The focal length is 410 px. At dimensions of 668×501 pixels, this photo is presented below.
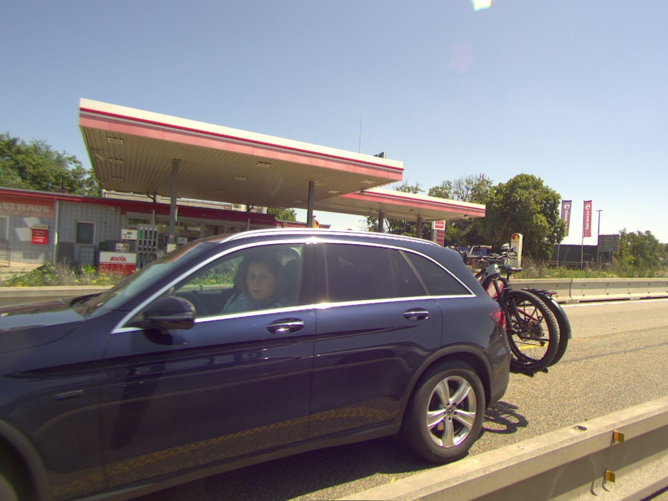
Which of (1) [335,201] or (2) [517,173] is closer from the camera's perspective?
(1) [335,201]

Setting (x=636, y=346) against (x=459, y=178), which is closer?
(x=636, y=346)

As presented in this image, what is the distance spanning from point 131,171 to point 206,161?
5630 mm

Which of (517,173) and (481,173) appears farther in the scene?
(481,173)

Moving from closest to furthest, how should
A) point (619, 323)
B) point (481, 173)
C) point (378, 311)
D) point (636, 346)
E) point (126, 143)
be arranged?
point (378, 311) → point (636, 346) → point (619, 323) → point (126, 143) → point (481, 173)

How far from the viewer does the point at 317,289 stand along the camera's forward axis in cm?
373

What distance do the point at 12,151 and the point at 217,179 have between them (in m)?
37.8

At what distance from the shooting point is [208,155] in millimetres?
16252

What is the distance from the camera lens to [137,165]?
1894 centimetres

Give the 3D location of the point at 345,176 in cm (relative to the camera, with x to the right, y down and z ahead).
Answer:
(56, -327, 1898)

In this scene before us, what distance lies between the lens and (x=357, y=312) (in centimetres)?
260

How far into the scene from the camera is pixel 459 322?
319 cm

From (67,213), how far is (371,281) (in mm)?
26933

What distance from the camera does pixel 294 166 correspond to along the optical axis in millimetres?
17561

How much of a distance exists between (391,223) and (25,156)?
45.9m

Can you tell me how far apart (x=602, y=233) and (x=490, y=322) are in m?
55.6

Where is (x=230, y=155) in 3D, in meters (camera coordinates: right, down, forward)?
(-3.96, -3.54, 16.09)

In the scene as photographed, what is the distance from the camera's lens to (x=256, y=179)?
813 inches

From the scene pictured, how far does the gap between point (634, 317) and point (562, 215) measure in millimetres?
41530

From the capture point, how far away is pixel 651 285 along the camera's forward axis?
16.5 metres

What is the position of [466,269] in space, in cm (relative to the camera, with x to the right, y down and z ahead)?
(110, 15, 337)

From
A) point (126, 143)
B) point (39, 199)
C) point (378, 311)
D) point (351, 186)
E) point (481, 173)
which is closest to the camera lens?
point (378, 311)

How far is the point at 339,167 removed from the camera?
56.0ft
